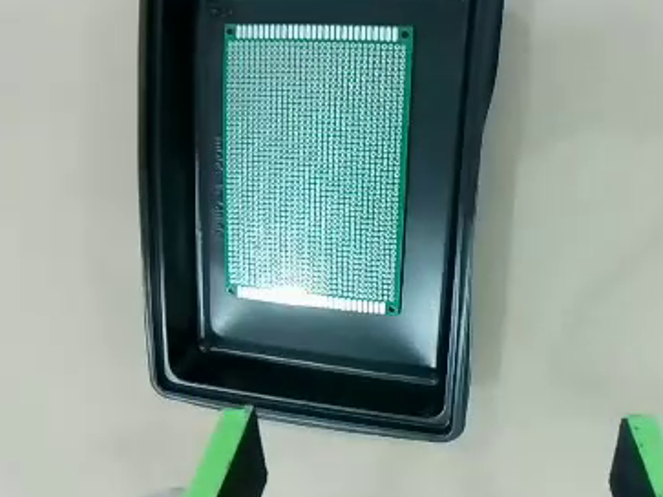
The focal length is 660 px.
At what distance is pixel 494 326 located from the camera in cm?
26.6

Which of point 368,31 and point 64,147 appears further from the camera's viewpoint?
point 64,147

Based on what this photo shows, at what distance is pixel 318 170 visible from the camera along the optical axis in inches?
10.55

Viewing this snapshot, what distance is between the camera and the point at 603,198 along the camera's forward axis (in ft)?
0.784

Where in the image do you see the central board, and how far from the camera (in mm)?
[316, 169], 268 mm

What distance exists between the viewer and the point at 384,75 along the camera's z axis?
0.819 ft

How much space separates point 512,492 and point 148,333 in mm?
182

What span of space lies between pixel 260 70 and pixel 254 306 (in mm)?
104

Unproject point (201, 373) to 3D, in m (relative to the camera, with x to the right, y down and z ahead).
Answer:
(-0.060, 0.056, 0.289)

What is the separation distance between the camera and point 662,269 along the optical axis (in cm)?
23.9

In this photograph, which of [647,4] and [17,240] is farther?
[17,240]

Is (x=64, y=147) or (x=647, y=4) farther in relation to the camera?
(x=64, y=147)

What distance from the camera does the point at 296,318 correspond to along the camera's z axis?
29.0 centimetres

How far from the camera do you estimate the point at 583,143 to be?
236mm

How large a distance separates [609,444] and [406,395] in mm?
96

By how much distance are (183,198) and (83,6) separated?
0.107 m

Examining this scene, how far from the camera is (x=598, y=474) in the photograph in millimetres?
271

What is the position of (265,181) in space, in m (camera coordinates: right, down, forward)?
(-0.028, -0.028, 0.276)
